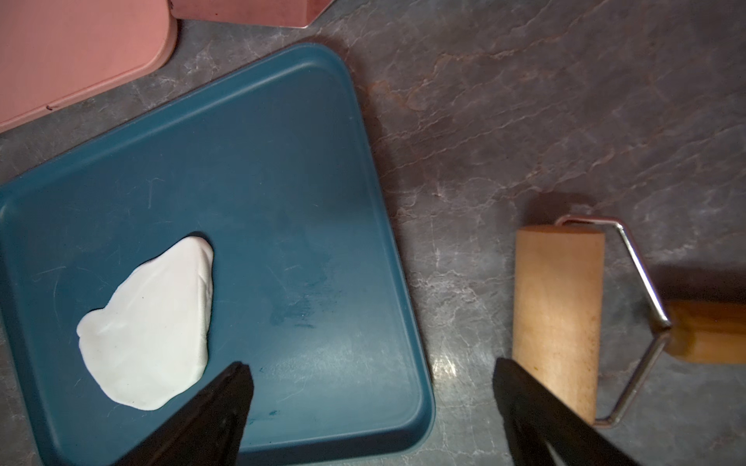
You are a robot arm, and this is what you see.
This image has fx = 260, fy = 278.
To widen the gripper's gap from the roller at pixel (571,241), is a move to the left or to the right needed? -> Left
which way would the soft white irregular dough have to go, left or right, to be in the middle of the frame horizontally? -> Right
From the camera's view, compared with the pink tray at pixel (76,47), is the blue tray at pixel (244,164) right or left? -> Right
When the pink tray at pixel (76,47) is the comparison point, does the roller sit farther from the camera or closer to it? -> Closer
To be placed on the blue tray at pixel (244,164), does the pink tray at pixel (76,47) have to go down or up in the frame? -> Down
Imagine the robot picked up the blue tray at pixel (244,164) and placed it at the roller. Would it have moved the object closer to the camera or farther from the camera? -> Closer
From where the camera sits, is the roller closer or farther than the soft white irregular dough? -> Closer
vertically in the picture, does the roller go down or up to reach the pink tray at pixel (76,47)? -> Up
